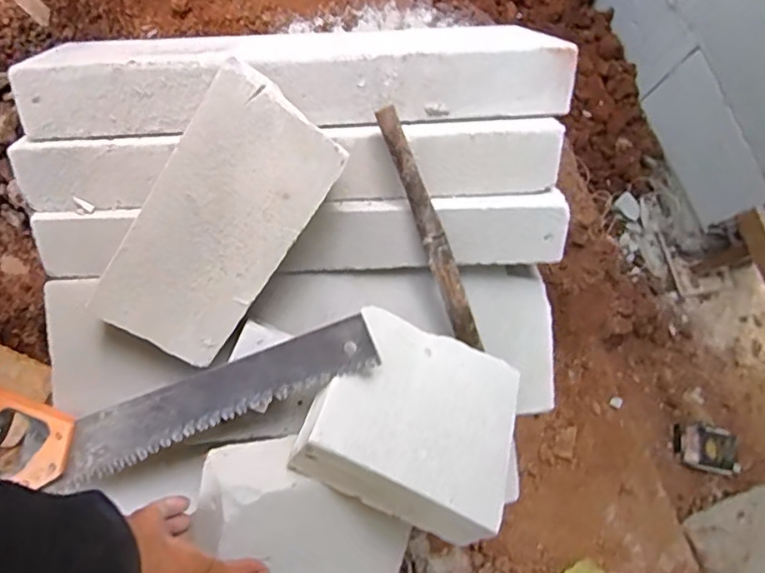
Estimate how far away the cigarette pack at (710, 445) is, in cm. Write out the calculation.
Endpoints: (672, 440), (737, 454)
Actual span ≈ 12.0 cm
Apparent span = √((737 − 672)² + (454 − 440)²) = 66 px
Focal length ≈ 580 px
Distance from the camera = focal length × actual span / apparent span = 580 × 12.0 / 66 = 105.5 cm
